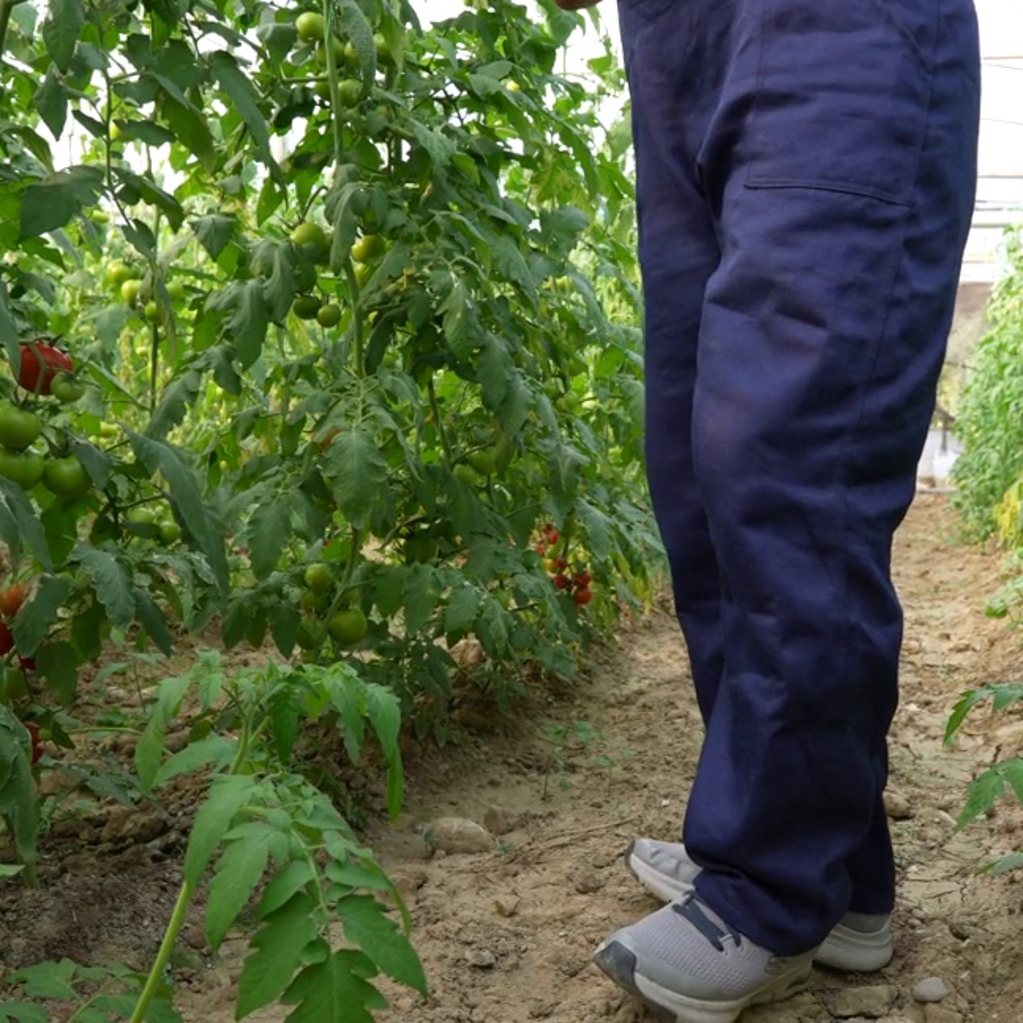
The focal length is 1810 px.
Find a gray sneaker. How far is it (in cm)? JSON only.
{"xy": [837, 946], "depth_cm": 152.2}
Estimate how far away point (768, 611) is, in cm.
136.8
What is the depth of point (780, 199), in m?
1.372
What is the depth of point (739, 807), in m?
1.398
